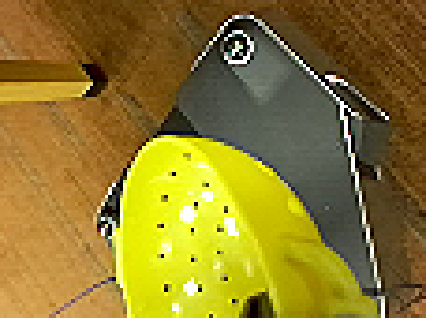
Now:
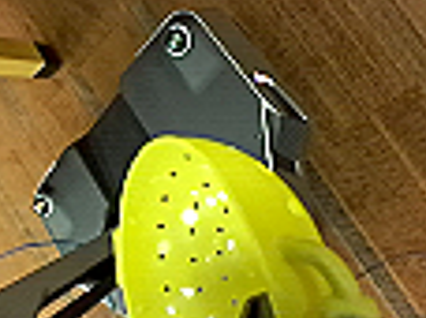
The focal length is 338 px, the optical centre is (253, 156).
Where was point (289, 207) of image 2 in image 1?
on the gripper
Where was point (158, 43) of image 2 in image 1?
[216, 51]
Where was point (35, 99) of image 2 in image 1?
[85, 118]
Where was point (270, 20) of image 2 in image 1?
[325, 13]
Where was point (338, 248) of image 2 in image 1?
[419, 253]
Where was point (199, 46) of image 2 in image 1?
[263, 51]
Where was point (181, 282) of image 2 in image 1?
moved
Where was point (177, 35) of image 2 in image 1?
[237, 42]
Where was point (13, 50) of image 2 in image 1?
[62, 73]
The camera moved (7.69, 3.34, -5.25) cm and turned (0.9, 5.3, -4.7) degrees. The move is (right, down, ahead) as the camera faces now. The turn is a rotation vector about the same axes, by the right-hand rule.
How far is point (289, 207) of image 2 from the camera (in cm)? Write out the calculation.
In image 1: it moves with the camera, so can't triangulate
Depth by eye ≈ 15.4 cm
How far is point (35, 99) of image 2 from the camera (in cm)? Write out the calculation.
In image 1: (85, 118)
Lens distortion: small
Corrected for the turn = (85, 118) rotated by (-0.9, -5.3, 4.7) degrees = (48, 106)
Disparity in x = 48 - 35 = 13 px
Pixels from centre = 48 - 253 = -205 px
Depth = (focal length * move right - pixels from centre * move ahead) / disparity = (338 * 7.69 - (-205) * (-5.25)) / 13 = (2599.22 - 1076.25) / 13 = 1522.97 / 13 = 117.2 cm
